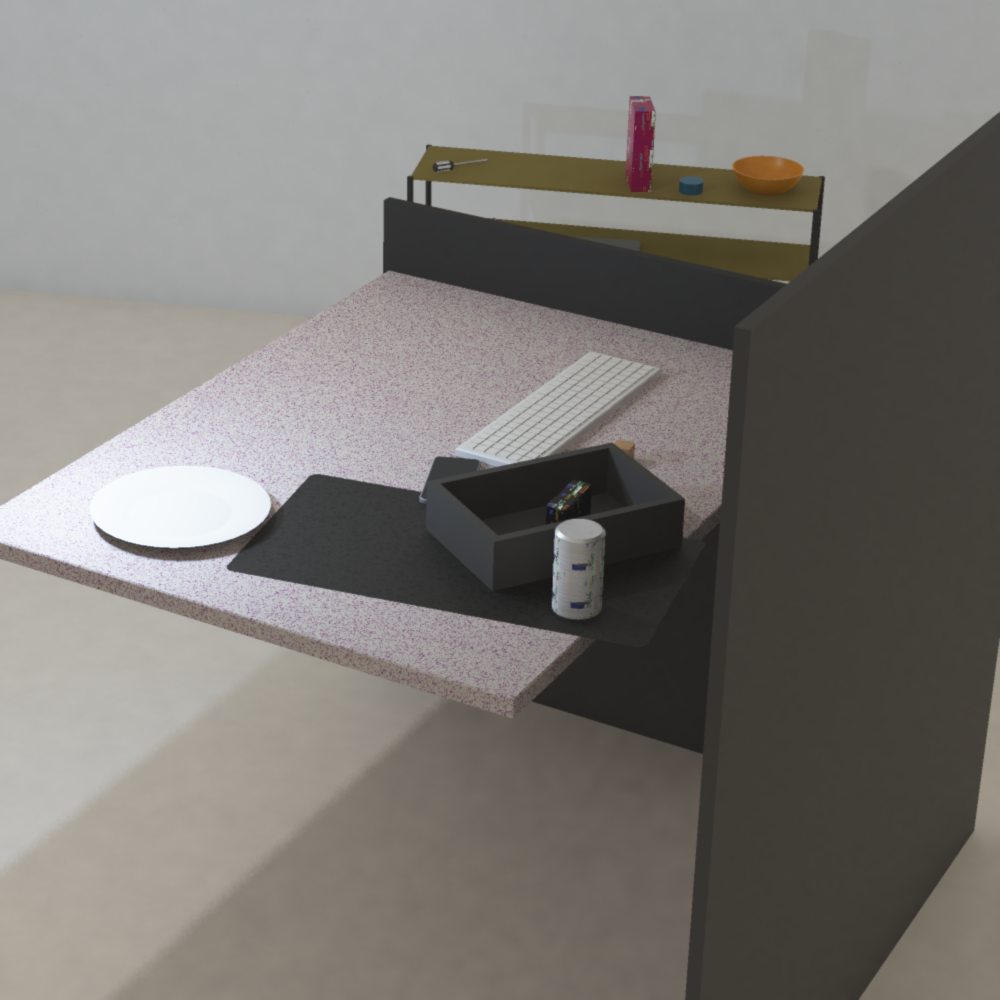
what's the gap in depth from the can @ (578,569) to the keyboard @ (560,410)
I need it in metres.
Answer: 0.59 metres.
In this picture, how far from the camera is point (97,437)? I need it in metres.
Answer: 5.61 metres.
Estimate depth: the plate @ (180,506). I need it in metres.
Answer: 3.59 metres.
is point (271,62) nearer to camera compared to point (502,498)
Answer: No.
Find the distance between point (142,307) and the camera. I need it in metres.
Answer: 6.28 metres.
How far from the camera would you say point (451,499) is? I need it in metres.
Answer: 3.47 metres.
